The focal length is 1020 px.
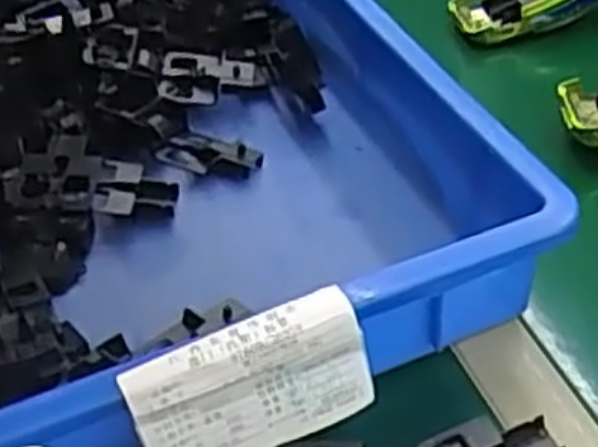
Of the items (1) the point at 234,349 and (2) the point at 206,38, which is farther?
(2) the point at 206,38

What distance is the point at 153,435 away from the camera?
423mm

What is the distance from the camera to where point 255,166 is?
608 millimetres

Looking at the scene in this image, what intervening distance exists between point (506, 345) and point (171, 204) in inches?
8.07

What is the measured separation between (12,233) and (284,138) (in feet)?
0.571

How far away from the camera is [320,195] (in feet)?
1.937

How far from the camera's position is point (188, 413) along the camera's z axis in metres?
0.422

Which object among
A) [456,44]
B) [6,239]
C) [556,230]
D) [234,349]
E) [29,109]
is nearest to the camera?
[234,349]

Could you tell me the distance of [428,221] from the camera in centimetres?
55.3

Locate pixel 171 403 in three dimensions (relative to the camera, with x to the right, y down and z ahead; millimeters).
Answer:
(-52, 73, 415)

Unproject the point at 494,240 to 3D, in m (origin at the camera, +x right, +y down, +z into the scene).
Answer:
(0.088, 0.008, 0.455)

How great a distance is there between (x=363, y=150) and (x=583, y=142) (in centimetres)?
13.7

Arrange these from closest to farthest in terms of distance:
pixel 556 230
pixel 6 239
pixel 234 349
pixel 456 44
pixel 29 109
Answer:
pixel 234 349, pixel 556 230, pixel 6 239, pixel 29 109, pixel 456 44

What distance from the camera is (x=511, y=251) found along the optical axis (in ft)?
1.493

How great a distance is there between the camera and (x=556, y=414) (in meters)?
0.473

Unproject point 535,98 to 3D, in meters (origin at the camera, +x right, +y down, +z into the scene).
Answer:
(0.174, -0.092, 0.739)

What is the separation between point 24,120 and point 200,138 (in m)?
0.109

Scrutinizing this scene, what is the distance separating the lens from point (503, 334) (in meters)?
0.519

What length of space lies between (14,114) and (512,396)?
35.2 cm

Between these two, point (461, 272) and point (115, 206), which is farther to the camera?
point (115, 206)

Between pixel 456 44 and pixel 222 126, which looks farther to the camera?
pixel 456 44

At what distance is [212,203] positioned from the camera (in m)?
0.597

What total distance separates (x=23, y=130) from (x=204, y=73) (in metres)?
0.117
